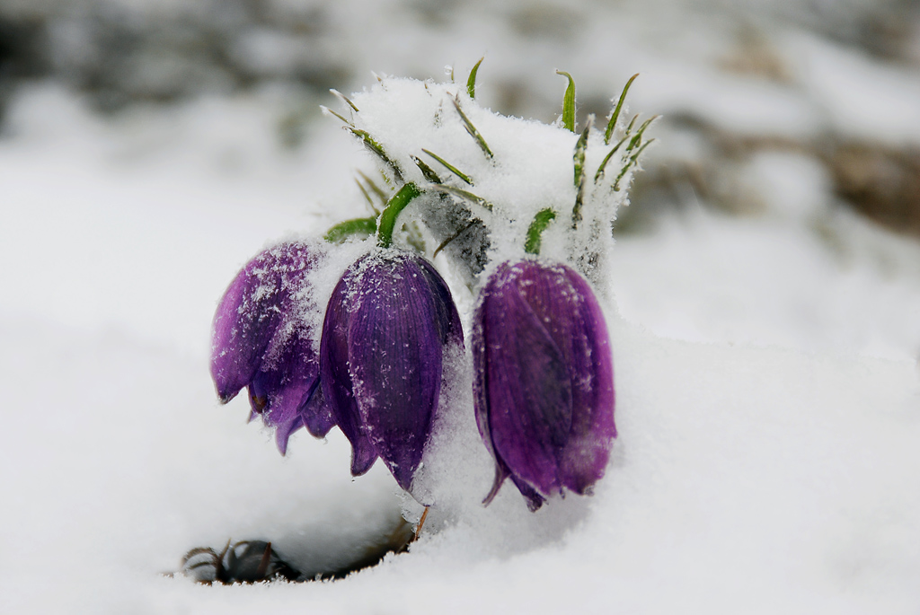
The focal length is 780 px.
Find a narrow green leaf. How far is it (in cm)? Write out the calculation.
Position in the image: (580, 170)
Edge pixels: (573, 227), (588, 116)
Size in pixels = sqrt((588 - 573)^2 + (227 - 116)^2) = 112 px
Actual size: about 1.7 cm
Depth = focal length * actual size / size in pixels = 780 * 1.7 / 112 = 11.8 cm
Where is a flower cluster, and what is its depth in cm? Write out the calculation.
Position in the image: (421, 311)
Edge pixels: (278, 443), (646, 123)
Size in pixels = sqrt((646 - 278)^2 + (443 - 123)^2) = 488 px
Actual size: about 7.5 cm
Depth = focal length * actual size / size in pixels = 780 * 7.5 / 488 = 12.0 cm
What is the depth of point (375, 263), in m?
0.12
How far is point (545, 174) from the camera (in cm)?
12.1
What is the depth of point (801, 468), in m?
0.12
